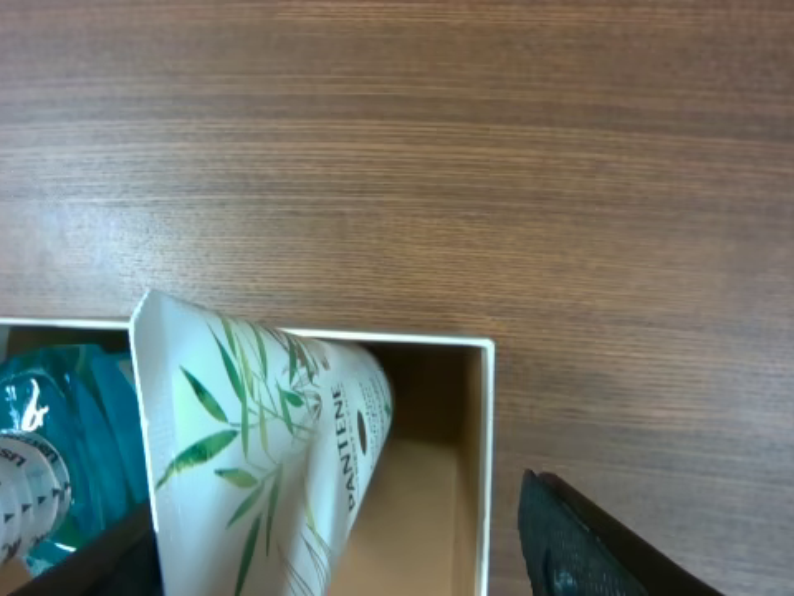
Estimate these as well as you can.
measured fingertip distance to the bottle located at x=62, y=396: 11.1 centimetres
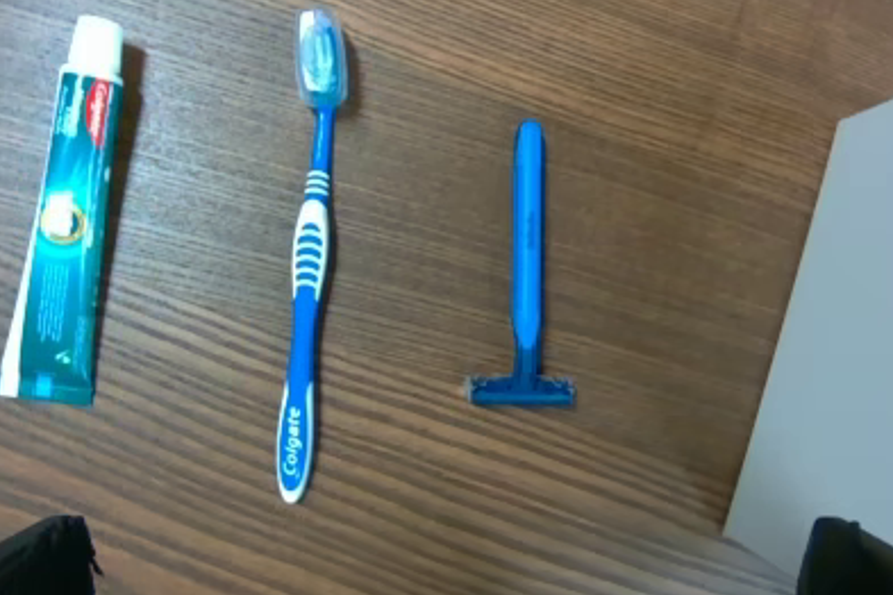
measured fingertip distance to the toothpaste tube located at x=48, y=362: 23.4 centimetres
